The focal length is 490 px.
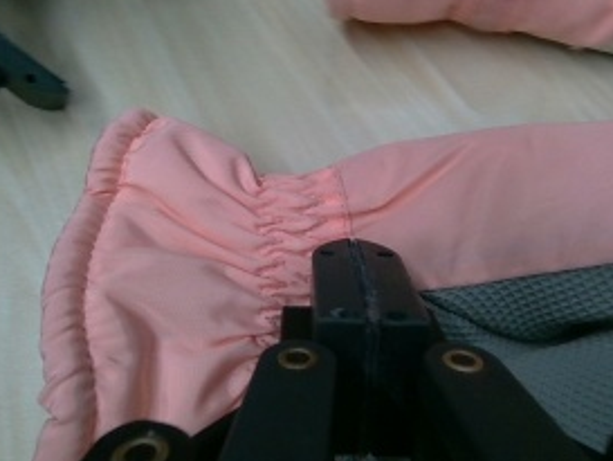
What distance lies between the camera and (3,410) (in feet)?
0.459

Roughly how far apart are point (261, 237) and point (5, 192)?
0.349 feet

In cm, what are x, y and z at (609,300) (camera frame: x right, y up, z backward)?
(7.0, -1.6, -11.3)

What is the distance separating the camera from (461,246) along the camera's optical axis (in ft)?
0.408

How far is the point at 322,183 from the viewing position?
142 mm

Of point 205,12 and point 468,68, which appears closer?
point 468,68

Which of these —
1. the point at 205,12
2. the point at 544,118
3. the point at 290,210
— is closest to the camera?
the point at 290,210

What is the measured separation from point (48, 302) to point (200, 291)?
0.043 m

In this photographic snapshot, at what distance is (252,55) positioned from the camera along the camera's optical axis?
18.9 centimetres

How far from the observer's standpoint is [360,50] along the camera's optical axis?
0.185 meters

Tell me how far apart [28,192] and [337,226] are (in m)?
0.116

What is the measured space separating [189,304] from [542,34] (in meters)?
0.146

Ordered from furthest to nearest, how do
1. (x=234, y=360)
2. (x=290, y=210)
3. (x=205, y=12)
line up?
(x=205, y=12) → (x=290, y=210) → (x=234, y=360)

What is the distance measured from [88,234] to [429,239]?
0.096m

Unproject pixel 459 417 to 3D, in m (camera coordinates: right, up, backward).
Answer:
(0.018, -0.023, -0.059)

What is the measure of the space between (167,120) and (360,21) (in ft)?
0.280

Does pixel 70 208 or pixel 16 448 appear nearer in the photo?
pixel 16 448

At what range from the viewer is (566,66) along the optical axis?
0.566 ft

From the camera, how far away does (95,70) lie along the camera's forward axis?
0.195 meters

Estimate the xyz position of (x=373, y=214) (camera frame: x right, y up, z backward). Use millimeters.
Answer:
(18, 4, -131)

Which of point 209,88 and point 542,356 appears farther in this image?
point 209,88

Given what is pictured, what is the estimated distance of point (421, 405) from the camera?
0.072 metres

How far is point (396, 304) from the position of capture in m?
0.082
